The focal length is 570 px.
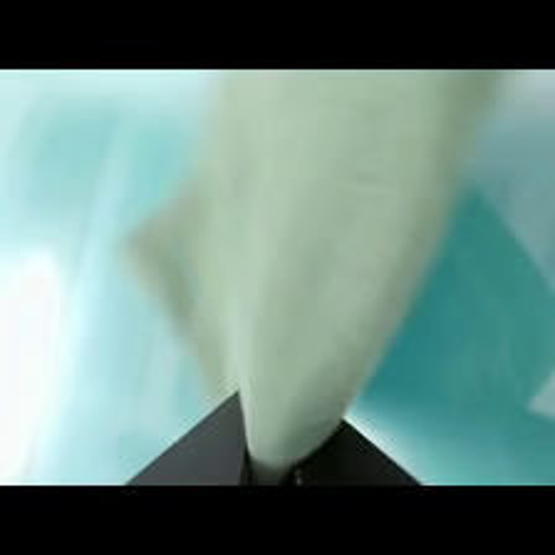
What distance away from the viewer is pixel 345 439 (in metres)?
0.122

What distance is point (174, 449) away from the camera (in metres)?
0.118

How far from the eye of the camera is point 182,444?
124mm
